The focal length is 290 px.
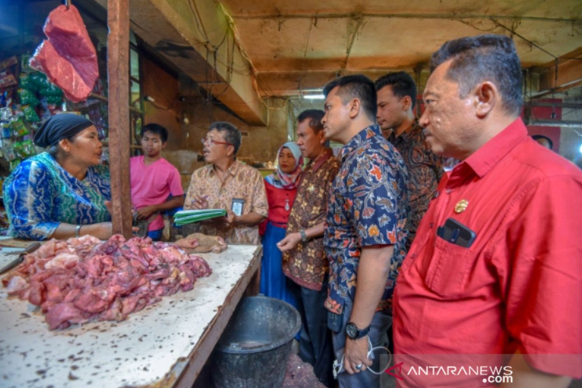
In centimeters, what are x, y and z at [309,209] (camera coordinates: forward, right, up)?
(252, 16, -13)

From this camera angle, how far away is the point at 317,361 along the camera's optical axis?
2579 millimetres

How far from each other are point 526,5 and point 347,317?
18.6 ft

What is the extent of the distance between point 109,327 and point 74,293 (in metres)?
0.23

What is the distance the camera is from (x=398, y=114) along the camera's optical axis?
248 cm

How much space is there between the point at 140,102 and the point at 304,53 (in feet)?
11.3

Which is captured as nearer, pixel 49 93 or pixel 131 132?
pixel 49 93

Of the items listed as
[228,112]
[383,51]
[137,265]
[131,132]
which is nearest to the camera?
[137,265]

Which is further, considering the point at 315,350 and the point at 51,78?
the point at 315,350

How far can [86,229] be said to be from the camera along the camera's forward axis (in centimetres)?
200

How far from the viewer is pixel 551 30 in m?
5.22

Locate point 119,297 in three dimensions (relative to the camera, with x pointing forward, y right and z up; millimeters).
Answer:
(1224, -715, -434)

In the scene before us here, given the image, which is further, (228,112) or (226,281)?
(228,112)

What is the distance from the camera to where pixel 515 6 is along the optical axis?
14.9 feet

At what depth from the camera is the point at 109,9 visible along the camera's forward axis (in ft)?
5.35

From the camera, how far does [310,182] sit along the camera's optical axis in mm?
2565

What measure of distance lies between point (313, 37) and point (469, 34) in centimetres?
280

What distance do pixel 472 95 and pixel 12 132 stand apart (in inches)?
174

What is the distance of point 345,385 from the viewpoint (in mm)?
1565

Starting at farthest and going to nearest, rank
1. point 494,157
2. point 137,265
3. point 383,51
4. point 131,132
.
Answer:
point 383,51 → point 131,132 → point 137,265 → point 494,157

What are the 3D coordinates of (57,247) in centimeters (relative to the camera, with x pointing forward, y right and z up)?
(161, -128, -29)

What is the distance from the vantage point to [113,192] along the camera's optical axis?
1.70m

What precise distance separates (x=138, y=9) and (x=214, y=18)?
158 cm
